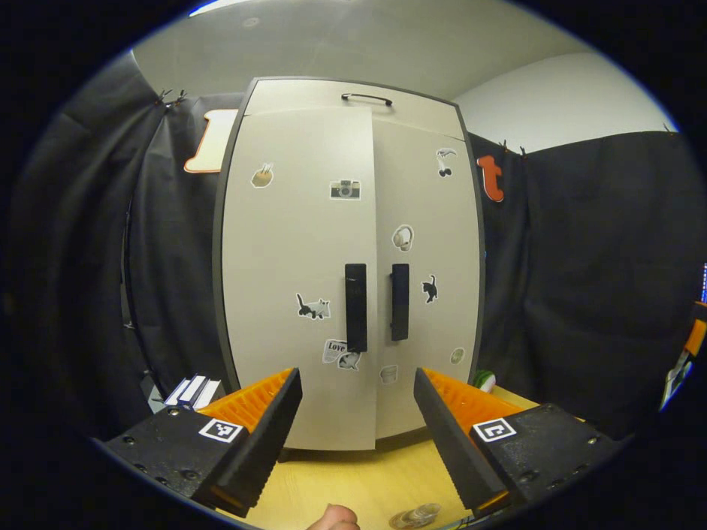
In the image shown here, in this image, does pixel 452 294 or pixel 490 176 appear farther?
pixel 490 176

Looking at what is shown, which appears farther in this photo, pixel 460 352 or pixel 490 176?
pixel 490 176

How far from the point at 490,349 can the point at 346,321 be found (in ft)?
3.235

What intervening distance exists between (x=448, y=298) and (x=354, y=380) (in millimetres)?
251

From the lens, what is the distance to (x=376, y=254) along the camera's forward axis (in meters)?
0.404

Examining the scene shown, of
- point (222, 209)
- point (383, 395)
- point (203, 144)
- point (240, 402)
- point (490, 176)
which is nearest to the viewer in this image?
point (240, 402)

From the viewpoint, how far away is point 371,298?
0.381 metres

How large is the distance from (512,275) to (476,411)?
113.3 cm

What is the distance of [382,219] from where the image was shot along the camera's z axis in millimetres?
406

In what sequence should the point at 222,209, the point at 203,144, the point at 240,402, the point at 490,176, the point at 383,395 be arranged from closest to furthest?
the point at 240,402, the point at 222,209, the point at 383,395, the point at 203,144, the point at 490,176

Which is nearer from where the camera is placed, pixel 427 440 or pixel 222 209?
pixel 222 209

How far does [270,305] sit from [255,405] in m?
0.279

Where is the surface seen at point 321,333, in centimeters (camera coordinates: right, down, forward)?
(-5.4, 12.9, 38.0)

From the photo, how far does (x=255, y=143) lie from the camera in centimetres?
34.8

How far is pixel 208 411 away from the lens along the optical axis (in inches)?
3.01

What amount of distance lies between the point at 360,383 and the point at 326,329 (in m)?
0.136

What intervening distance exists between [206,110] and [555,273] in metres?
1.656

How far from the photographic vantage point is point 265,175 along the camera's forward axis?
1.167 feet

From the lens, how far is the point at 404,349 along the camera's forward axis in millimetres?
418

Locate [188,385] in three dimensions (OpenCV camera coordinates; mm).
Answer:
(-413, 339, 421)

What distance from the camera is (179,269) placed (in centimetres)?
61.0

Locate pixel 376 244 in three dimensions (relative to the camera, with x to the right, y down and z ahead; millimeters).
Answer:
(39, -40, 404)

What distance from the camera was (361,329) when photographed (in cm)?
36.5
